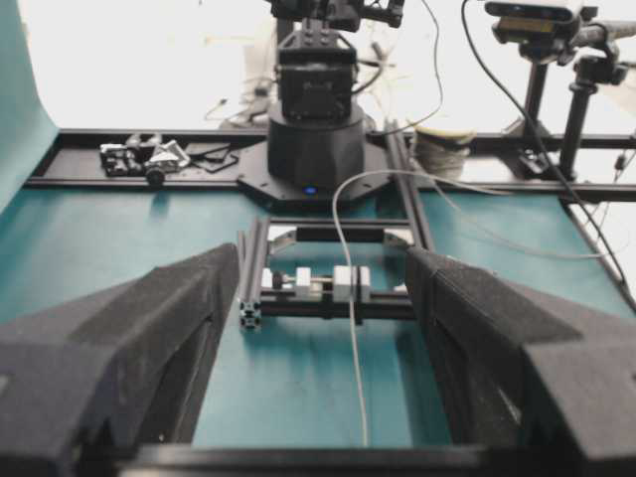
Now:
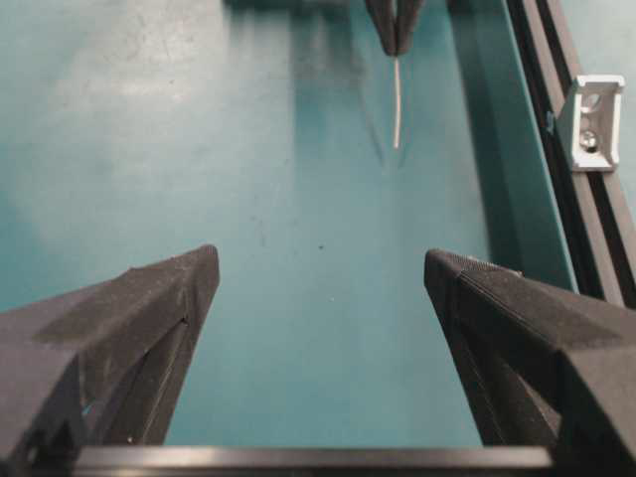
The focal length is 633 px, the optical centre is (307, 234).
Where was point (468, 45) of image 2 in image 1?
[409, 373]
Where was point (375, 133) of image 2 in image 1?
[346, 436]
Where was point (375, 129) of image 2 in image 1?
[346, 433]
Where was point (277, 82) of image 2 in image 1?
[281, 399]
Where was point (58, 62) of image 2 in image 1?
hidden
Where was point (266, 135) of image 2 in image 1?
[274, 437]
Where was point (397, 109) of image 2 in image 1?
[362, 419]
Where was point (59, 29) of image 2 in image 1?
hidden
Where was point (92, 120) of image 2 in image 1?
hidden
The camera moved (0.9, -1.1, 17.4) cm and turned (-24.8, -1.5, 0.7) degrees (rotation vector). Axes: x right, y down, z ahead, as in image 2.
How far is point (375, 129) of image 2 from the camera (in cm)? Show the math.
Match in image 1: (346, 433)
Lens distortion: small
Without the rotation = (346, 433) rotated by (24.8, 1.5, -0.7) degrees = (362, 152)
Disparity in y = 152 - 129 = 23 px
Pixels from centre = 152 - 234 = -82 px
Depth = (focal length · move down - pixels from centre · move ahead) / disparity = (633 · (-1.1) - (-82) · 17.4) / 23 = (-696.3 - (-1426.8)) / 23 = 730.5 / 23 = 31.8 cm
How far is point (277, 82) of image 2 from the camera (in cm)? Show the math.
Match in image 1: (281, 399)
Lens distortion: small
Without the rotation = (281, 399) rotated by (24.8, 1.5, -0.7) degrees = (298, 120)
Disparity in y = 120 - 82 = 38 px
Pixels from centre = 120 - 234 = -114 px
Depth = (focal length · move down - pixels from centre · move ahead) / disparity = (633 · (-1.1) - (-114) · 17.4) / 38 = (-696.3 - (-1983.6)) / 38 = 1287.3 / 38 = 33.9 cm
